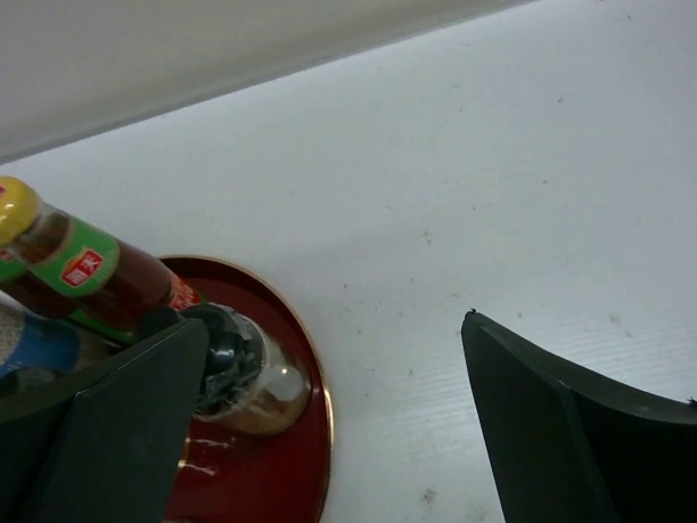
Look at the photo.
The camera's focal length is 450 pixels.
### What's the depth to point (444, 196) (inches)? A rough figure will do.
15

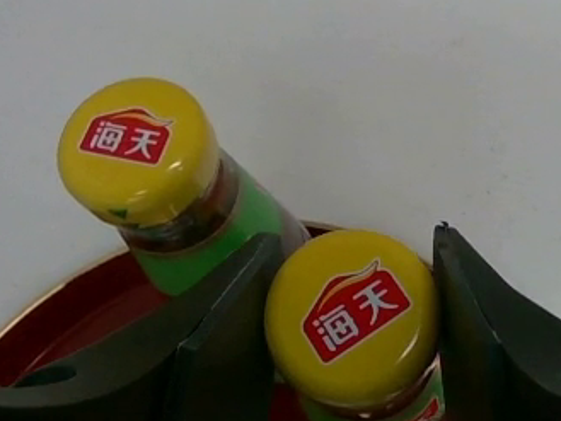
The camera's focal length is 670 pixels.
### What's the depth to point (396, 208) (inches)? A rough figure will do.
13

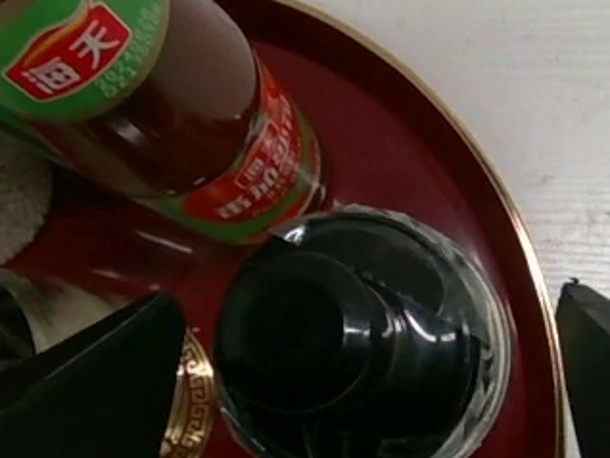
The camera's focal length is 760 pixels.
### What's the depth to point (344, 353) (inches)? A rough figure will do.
5

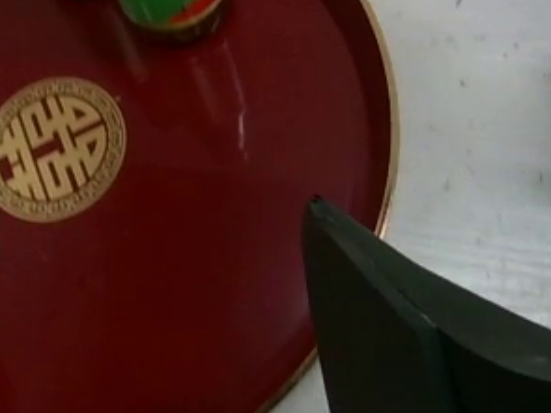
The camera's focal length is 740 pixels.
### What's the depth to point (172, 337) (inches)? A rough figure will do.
12

